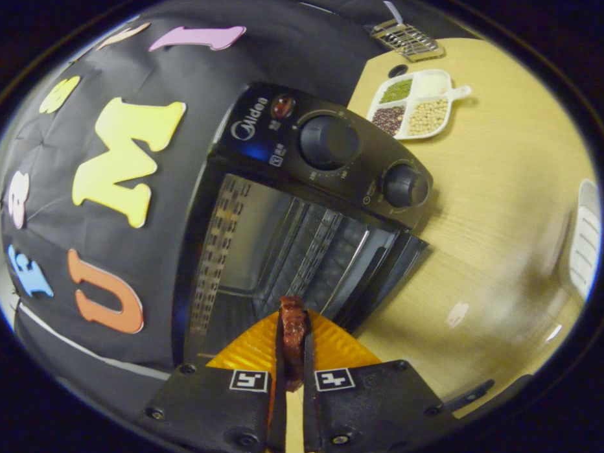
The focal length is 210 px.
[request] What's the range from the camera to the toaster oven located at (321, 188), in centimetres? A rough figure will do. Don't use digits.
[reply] twelve centimetres
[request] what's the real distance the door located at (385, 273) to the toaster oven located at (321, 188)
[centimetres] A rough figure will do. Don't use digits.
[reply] eleven centimetres
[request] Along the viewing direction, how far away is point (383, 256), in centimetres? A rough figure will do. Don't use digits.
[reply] eighteen centimetres
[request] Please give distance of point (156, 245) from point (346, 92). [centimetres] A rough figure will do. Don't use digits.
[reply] seventy-two centimetres
